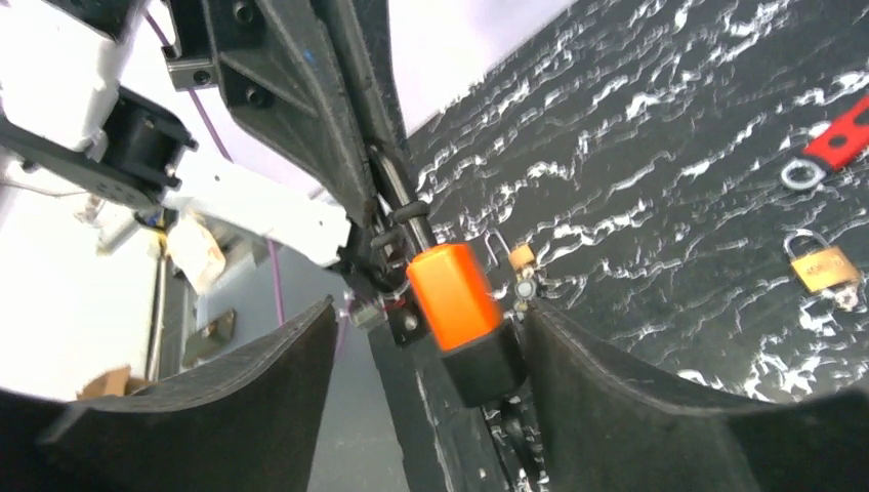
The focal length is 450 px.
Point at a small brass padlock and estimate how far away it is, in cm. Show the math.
Position in the image: (825, 269)
Endpoints: (792, 232), (837, 285)
Size in pixels = √((837 − 792)² + (285 − 232)²) = 70 px
Actual size ≈ 6.0 cm
Depth = focal length × actual size / size in pixels = 450 × 6.0 / 70 = 38.6 cm
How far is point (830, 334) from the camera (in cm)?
37.1
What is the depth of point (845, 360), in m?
0.359
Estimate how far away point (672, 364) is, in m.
0.424
